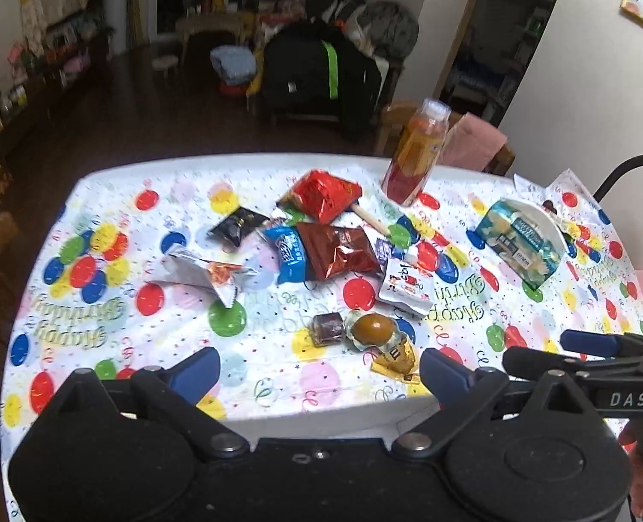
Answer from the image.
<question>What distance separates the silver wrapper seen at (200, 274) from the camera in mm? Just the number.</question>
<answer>333</answer>
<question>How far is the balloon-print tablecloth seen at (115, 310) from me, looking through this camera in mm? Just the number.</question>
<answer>324</answer>
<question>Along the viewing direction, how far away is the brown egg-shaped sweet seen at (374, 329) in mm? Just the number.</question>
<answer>349</answer>
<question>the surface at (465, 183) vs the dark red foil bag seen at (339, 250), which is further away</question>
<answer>surface at (465, 183)</answer>
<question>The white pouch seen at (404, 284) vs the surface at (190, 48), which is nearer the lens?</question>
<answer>white pouch seen at (404, 284)</answer>
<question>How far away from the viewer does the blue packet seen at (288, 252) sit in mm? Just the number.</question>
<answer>392</answer>
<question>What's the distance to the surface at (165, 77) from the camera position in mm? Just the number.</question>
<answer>2349</answer>
